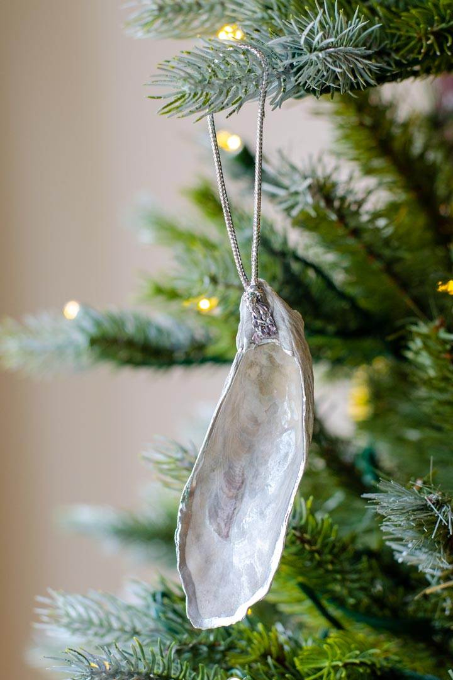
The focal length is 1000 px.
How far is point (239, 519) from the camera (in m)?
0.29
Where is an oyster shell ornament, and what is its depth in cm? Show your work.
Location: (248, 444)
Opposite edges: (228, 624), (261, 53)
Size in the image = √((261 − 228)² + (624 − 53)²) = 572 px
Physical size ≈ 16.5 cm
Depth = focal length × physical size / size in the image = 1000 × 16.5 / 572 = 28.8 cm
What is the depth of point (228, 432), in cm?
29.1
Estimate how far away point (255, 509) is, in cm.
28.8
